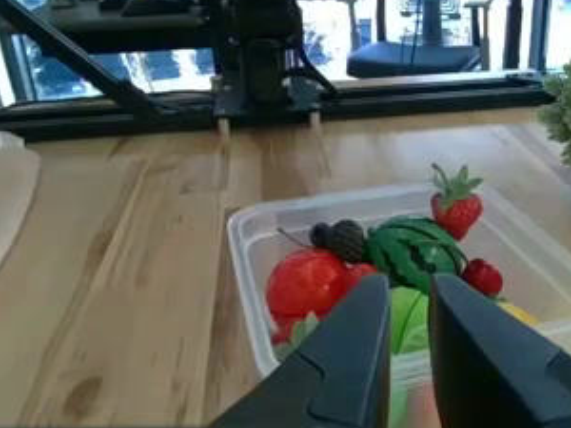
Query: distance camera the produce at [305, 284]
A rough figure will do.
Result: I'd estimate 37 centimeters.
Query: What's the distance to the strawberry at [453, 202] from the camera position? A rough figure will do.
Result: About 40 centimeters from the camera.
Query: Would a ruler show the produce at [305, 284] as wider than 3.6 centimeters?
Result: Yep
